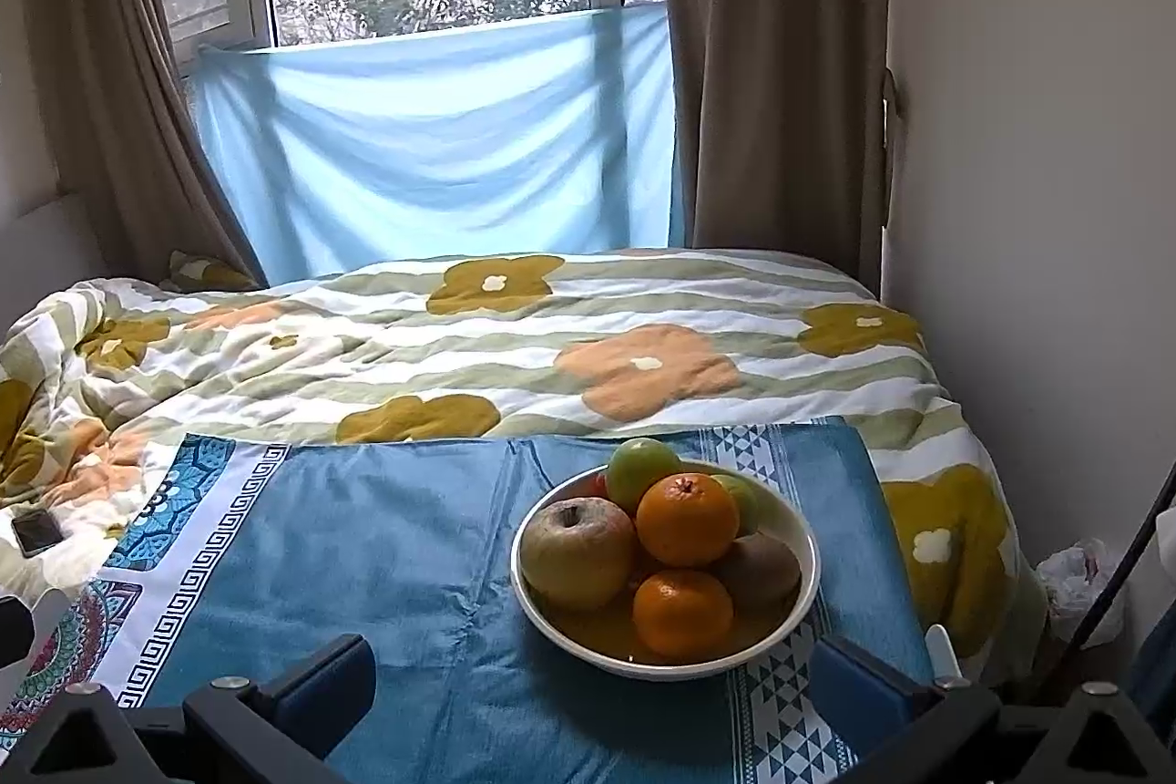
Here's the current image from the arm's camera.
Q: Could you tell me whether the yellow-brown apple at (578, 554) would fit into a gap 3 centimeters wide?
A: Nope
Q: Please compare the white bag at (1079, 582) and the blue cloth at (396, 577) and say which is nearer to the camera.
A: Going with the blue cloth.
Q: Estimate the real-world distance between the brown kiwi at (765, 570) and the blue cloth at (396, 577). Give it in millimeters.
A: My estimate is 258 millimeters.
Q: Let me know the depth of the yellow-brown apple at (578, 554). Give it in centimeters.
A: 40.4 centimeters.
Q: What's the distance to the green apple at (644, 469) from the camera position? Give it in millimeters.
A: About 444 millimeters from the camera.
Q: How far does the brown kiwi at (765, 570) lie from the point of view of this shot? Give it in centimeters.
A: Around 40.7 centimeters.
